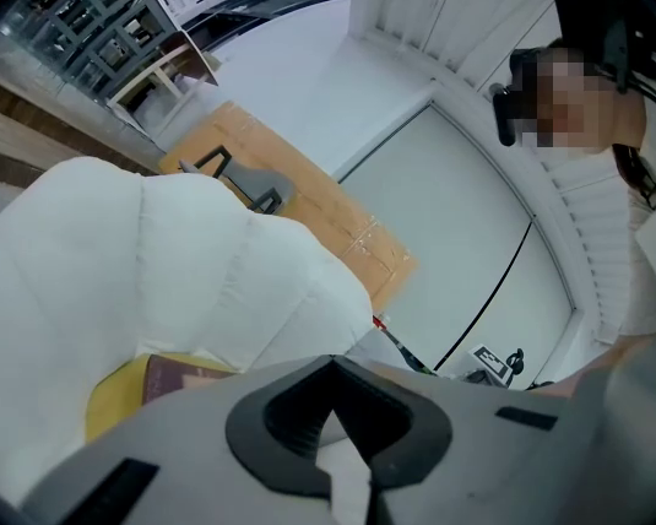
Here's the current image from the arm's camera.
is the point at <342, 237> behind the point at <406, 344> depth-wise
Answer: No.
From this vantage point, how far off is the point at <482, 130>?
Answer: 128cm.
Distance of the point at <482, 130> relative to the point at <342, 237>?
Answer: 187cm.
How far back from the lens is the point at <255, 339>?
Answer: 36cm.
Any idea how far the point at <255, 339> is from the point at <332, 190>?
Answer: 103cm.
